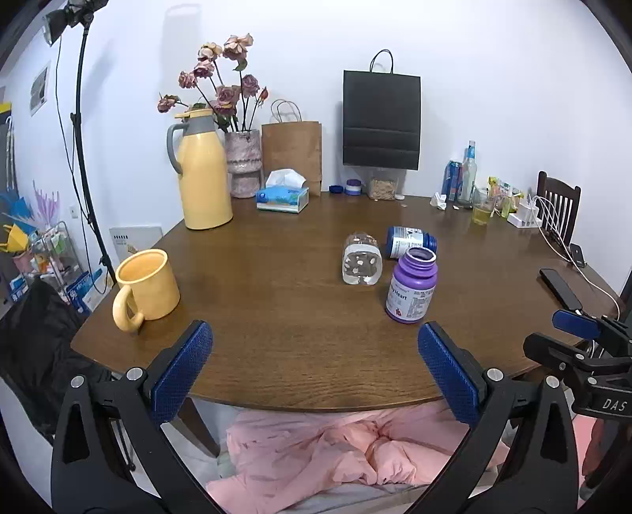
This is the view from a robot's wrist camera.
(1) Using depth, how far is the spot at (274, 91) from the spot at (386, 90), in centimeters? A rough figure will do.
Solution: Roughly 39 cm in a straight line.
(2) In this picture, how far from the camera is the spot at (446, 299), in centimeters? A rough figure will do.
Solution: About 36 cm.
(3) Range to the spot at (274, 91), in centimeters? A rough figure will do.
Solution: Roughly 72 cm.
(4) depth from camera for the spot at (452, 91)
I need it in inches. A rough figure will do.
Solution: About 26 in from the camera.
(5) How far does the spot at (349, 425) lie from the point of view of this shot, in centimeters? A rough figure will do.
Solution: That's 32 cm.
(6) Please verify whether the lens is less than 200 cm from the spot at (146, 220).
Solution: Yep.
